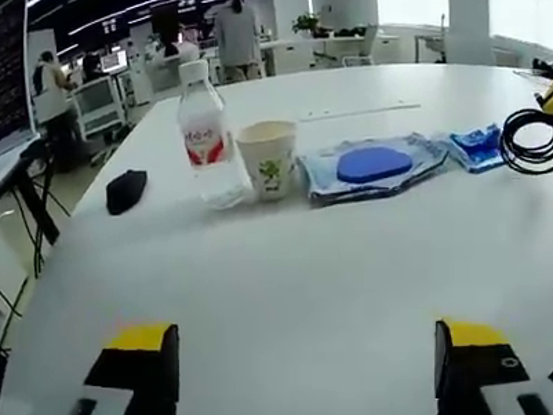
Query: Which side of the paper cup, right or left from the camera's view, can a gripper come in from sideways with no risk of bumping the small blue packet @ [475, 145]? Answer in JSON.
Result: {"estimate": "left"}
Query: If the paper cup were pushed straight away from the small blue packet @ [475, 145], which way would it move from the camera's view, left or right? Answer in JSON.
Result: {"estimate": "left"}
